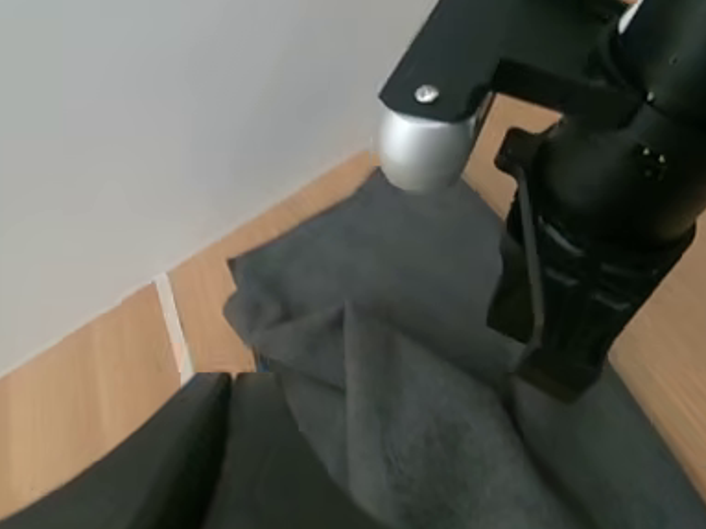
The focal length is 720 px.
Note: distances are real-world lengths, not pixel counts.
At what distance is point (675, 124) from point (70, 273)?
18.68 inches

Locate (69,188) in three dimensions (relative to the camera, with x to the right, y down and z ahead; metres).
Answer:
(-0.203, -0.054, 0.499)

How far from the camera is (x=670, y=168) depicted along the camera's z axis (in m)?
0.216

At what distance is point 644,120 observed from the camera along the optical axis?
0.690 feet

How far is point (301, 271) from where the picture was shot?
52.8 centimetres

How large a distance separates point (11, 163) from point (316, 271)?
0.222 metres

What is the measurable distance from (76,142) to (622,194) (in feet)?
1.220

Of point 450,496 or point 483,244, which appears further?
point 483,244

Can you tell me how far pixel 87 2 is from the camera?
0.408 meters

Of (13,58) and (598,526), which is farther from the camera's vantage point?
(13,58)

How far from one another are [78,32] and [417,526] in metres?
0.345

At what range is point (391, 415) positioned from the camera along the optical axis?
1.425ft

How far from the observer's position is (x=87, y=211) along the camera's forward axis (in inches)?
20.50

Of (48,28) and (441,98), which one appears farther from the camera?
(48,28)

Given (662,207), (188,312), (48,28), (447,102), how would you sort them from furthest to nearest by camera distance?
(188,312) > (48,28) > (662,207) > (447,102)

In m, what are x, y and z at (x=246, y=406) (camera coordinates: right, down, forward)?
(-0.017, 0.022, 0.112)

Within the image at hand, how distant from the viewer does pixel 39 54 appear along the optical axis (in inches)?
16.52

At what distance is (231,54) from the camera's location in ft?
1.546

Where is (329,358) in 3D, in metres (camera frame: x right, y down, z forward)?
(-0.016, 0.061, 0.477)

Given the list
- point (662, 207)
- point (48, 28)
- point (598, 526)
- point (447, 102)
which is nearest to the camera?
point (447, 102)

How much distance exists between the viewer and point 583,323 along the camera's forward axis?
245mm

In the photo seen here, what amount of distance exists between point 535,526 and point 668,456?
7.2 centimetres

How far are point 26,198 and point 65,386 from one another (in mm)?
164
